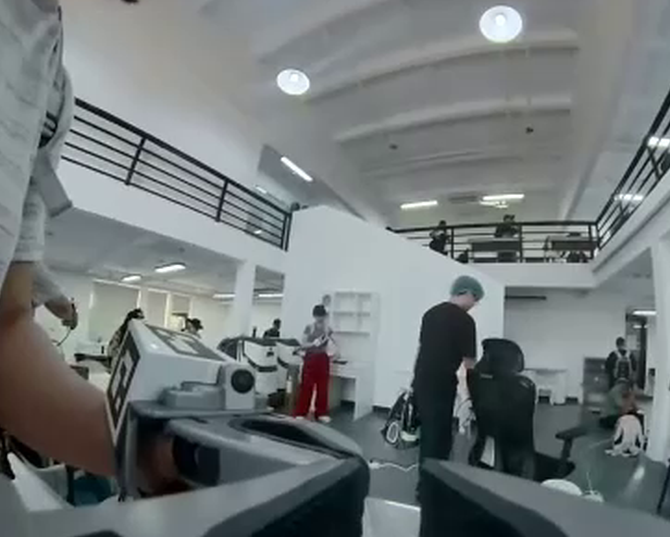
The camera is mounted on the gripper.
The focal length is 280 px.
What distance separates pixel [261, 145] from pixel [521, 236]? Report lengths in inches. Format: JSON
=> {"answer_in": 210.7}
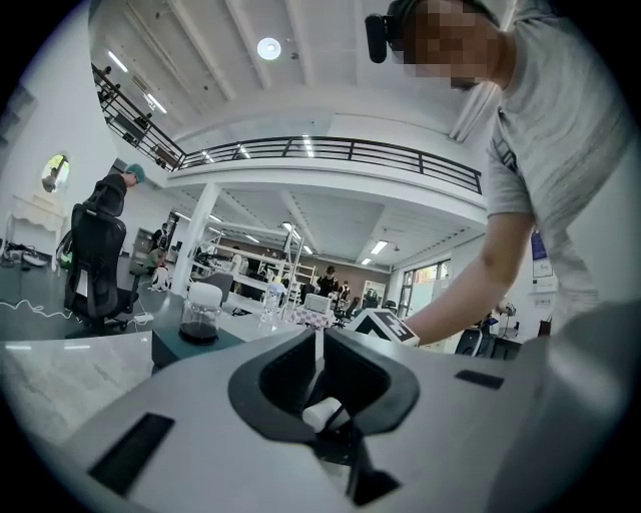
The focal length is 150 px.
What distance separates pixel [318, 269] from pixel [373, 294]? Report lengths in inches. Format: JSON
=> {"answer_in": 87.7}
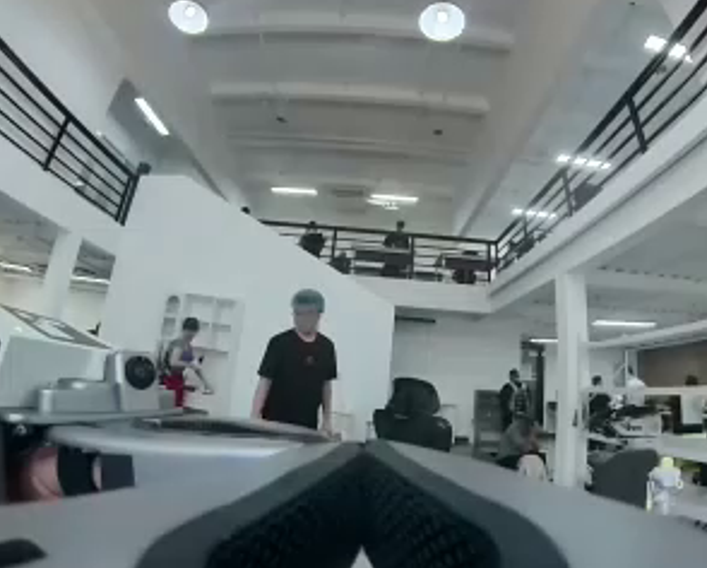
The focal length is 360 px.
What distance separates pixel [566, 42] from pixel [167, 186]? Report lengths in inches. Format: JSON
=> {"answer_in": 220.9}
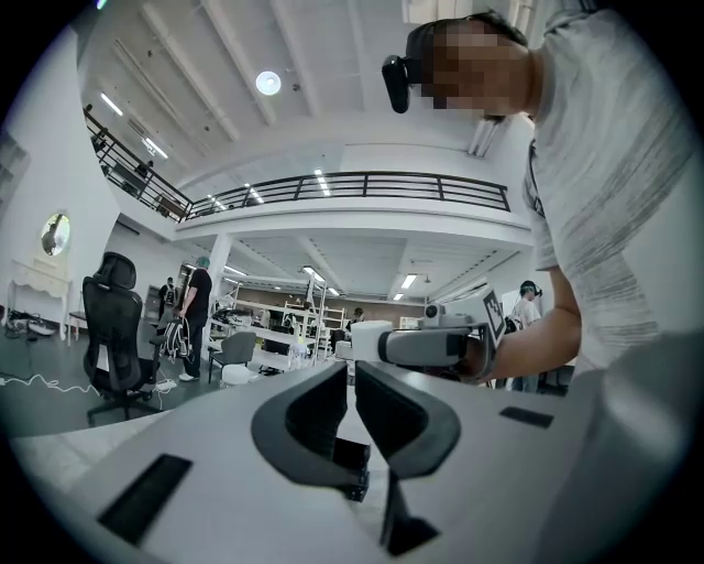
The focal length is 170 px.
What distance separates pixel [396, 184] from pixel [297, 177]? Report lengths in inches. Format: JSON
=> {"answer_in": 73.7}
